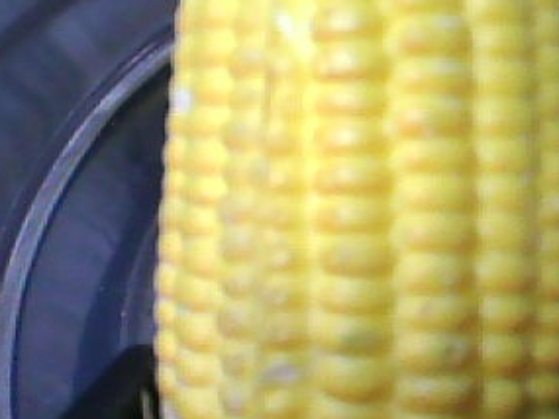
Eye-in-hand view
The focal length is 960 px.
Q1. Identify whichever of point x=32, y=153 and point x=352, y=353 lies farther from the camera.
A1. Point x=32, y=153, it's more distant.

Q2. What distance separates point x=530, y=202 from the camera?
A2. About 96 mm from the camera.

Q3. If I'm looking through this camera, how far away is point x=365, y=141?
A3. Point x=365, y=141 sits about 92 mm away.

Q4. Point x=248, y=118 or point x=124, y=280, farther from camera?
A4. Point x=124, y=280 is the more distant one.

